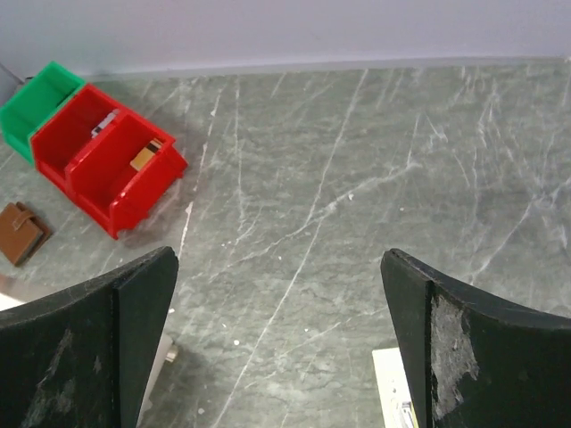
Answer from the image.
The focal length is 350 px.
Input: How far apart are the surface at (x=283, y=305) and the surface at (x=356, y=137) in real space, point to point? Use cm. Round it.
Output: 29
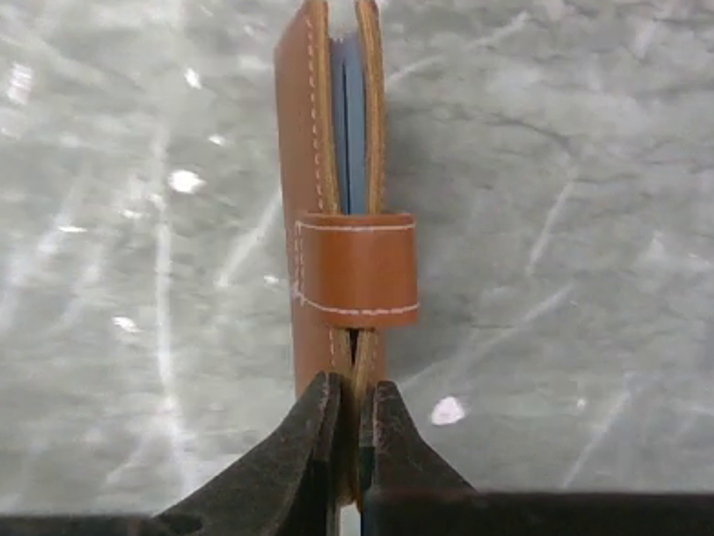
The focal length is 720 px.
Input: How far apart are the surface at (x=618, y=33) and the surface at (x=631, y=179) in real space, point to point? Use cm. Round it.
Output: 4
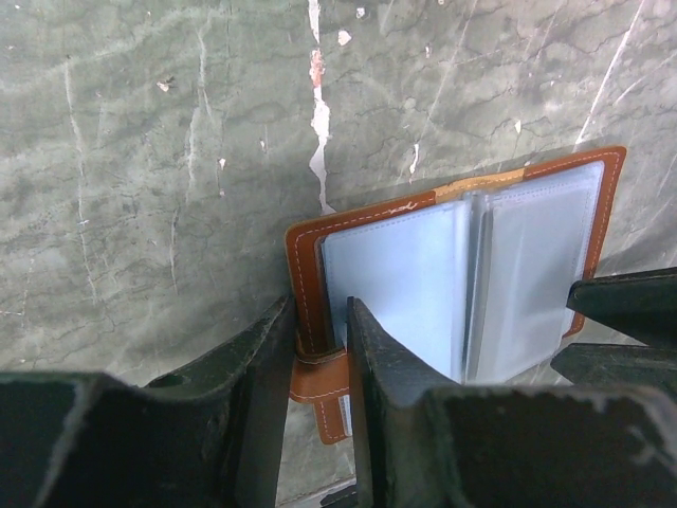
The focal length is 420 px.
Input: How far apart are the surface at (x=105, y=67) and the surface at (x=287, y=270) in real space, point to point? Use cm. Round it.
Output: 8
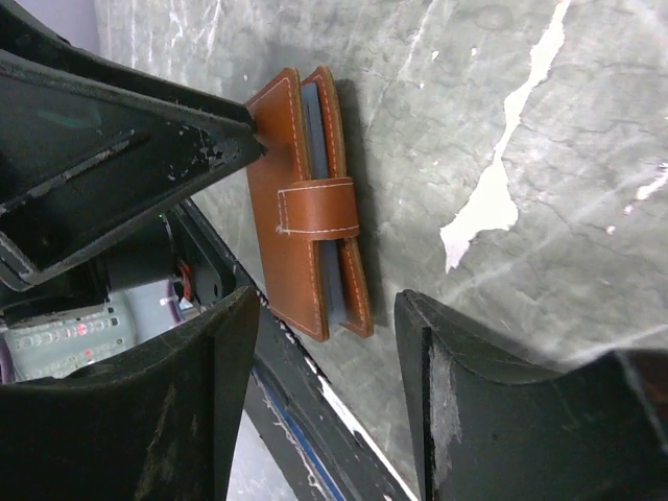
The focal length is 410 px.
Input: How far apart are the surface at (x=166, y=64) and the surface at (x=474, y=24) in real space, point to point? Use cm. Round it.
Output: 27
